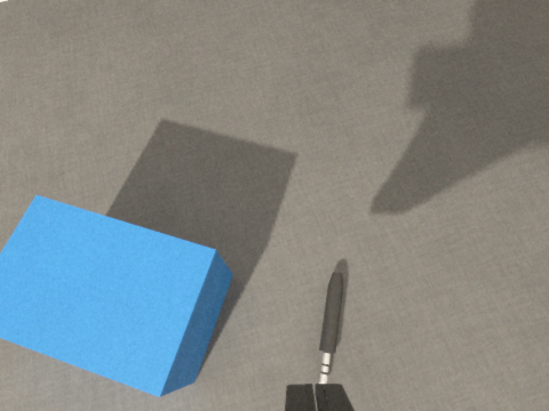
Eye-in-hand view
Between the surface at <488, 407> and the block at <104, 296>, the one lying at greater depth is the surface at <488, 407>.
Relative to the surface at <351, 257>, the surface at <164, 2> is further back by 8 centimetres.
Weighing the surface at <165, 306> against the plug at <331, 322> for camera distance, the nearer is the surface at <165, 306>.
Between the surface at <225, 371> and the surface at <349, 206>, the one more in the foreground is the surface at <225, 371>.
Measured from the camera, the surface at <488, 66> is 23 centimetres away.
The segment joining the surface at <164, 2> and the block at <104, 296> has a length of 23 centimetres.
The plug at <331, 322> and the surface at <488, 407> sit about 8 centimetres from each other.
